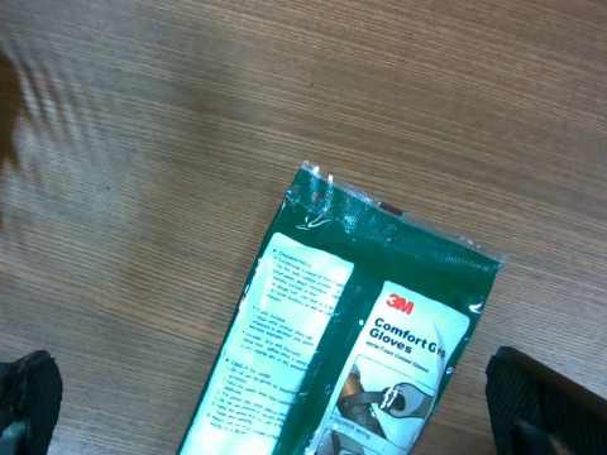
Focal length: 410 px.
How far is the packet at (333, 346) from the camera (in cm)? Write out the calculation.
Real size: about 13.4 cm
Edge pixels: (237, 305), (442, 393)
Size in the image = sqrt((442 - 237)^2 + (393 - 305)^2) = 223 px
Distance = focal length * real size / size in the image = 410 * 13.4 / 223 = 24.6 cm
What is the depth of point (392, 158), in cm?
26.0
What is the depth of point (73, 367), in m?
0.246
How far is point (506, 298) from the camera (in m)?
0.260
